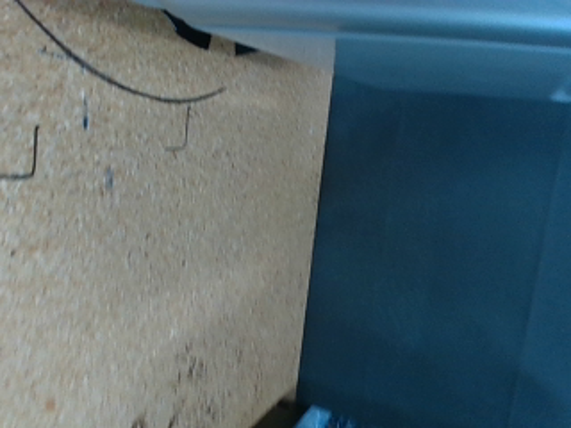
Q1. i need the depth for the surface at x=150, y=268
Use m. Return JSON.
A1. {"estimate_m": 0.284}

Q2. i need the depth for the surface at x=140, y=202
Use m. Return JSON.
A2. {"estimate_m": 0.268}

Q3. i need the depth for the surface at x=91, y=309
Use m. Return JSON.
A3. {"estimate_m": 0.248}

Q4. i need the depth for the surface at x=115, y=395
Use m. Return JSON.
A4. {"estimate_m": 0.274}

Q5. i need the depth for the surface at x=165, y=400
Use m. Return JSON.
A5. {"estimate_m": 0.317}

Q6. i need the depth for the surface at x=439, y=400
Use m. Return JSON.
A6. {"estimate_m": 0.486}

